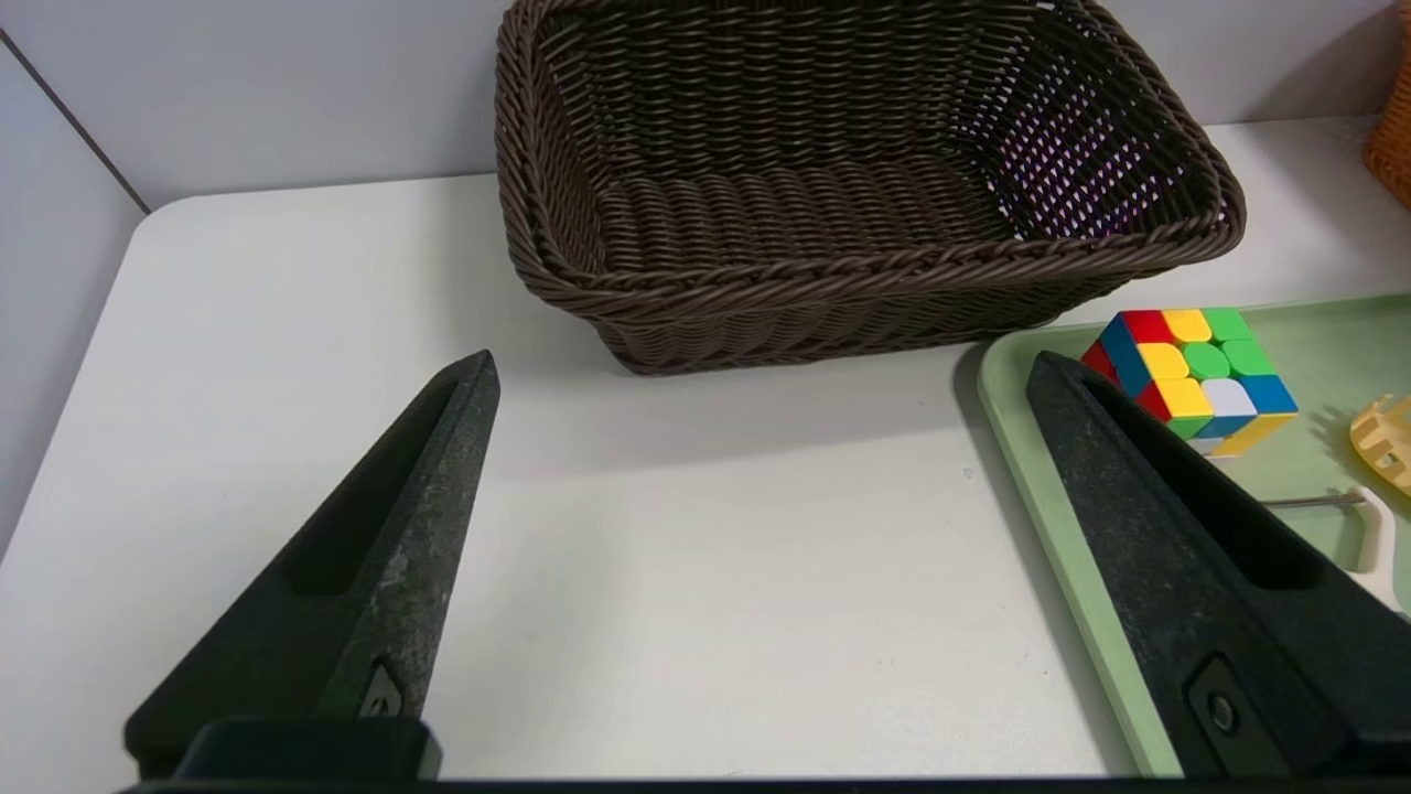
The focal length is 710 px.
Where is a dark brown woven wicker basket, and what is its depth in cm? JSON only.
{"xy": [859, 277], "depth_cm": 25.6}
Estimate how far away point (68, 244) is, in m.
0.356
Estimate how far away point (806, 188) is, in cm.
41.3
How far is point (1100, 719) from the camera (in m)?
0.269
